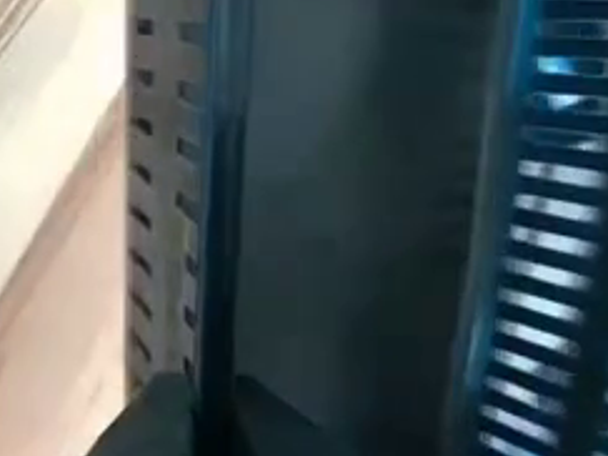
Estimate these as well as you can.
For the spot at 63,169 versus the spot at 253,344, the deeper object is the spot at 63,169.
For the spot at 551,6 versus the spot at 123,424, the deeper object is the spot at 551,6.
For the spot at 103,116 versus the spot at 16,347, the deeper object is the spot at 103,116.
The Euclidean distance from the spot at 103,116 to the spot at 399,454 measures 5.5 inches.
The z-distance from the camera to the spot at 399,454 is 9.0 inches.
